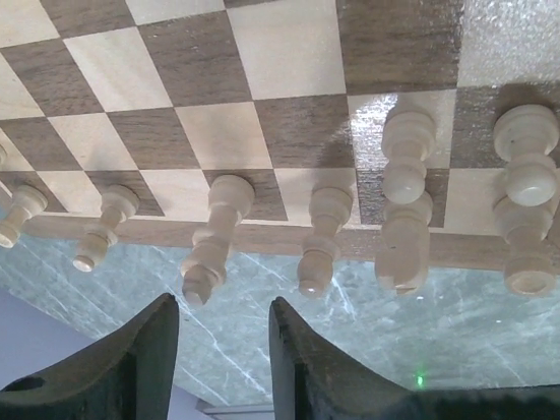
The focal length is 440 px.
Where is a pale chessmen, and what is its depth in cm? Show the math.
Pixel: (232, 192)
Opposite edges: (194, 233), (230, 246)
Size in pixels = √((230 - 194)² + (246 - 233)²) = 38 px
Physical size ≈ 1.5 cm
Distance = focal length · physical size / size in pixels = 440 · 1.5 / 38 = 17.4 cm
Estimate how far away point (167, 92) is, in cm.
15.2
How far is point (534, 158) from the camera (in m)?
0.110
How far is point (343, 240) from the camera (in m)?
0.188
